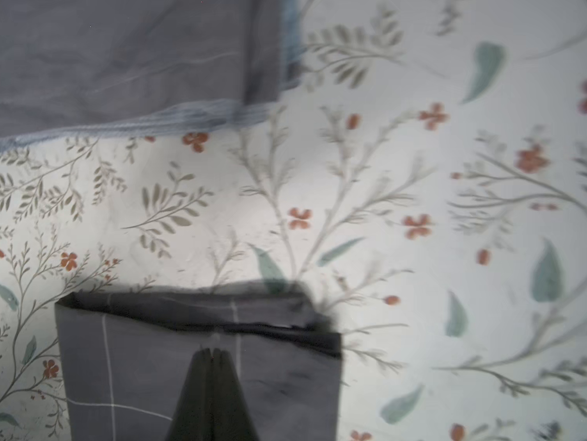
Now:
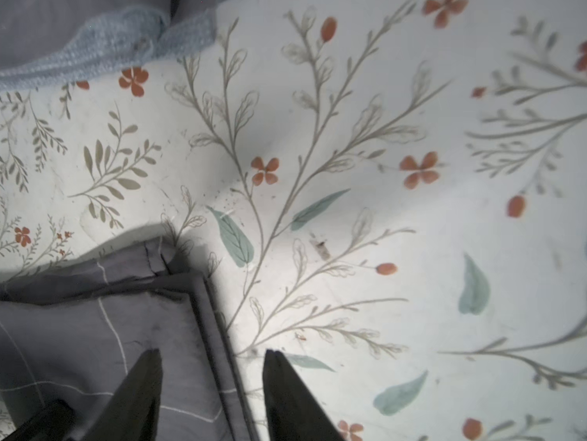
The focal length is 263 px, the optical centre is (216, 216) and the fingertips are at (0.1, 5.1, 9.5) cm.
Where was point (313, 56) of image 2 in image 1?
[340, 138]
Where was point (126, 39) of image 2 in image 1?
[203, 115]
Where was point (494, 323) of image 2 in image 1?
[471, 344]
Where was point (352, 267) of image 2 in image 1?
[366, 298]
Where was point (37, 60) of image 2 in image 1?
[124, 120]
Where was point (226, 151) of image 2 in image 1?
[268, 201]
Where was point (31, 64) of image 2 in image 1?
[117, 122]
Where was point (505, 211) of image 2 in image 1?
[476, 259]
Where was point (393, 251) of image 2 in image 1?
[397, 286]
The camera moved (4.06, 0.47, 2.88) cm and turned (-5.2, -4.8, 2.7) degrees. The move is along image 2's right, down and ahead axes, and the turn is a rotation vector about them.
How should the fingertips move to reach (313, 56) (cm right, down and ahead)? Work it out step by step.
Match in image 1: (340, 138)
Lens distortion: small
With the camera's turn undone = (340, 138) rotated by (5.2, 4.8, -2.7) degrees = (368, 100)
Shift in x = 368 - 313 = 55 px
Pixels from centre = 368 - 216 = 152 px
Depth = (focal length · move right - pixels from centre · move ahead) / shift = (263 · 4.06 - 152 · 2.88) / 55 = (1067.78 - 437.76) / 55 = 630.02 / 55 = 11.5 cm
Right of the camera ≈ 4.2 cm
Down from the camera ≈ -6.5 cm
Offset = (right, down, depth) - fingertips = (4.2, -6.5, 11.5) - (0.1, 5.1, 9.5) = (4.1, -11.6, 2.0) cm
Would closing now pinch that exact spot? no
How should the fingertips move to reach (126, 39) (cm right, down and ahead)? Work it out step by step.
Match in image 1: (203, 115)
Lens distortion: small
With the camera's turn undone = (203, 115) rotated by (5.2, 4.8, -2.7) degrees = (219, 87)
Shift in x = 219 - 126 = 93 px
Pixels from centre = 219 - 216 = 3 px
Depth = (focal length · move right - pixels from centre · move ahead) / shift = (263 · 4.06 - 3 · 2.88) / 93 = (1067.78 - 8.64) / 93 = 1059.14 / 93 = 11.4 cm
Right of the camera ≈ -3.9 cm
Down from the camera ≈ -7.1 cm
Offset = (right, down, depth) - fingertips = (-3.9, -7.1, 11.4) - (0.1, 5.1, 9.5) = (-4.0, -12.2, 1.9) cm
Would closing now pinch that exact spot? no
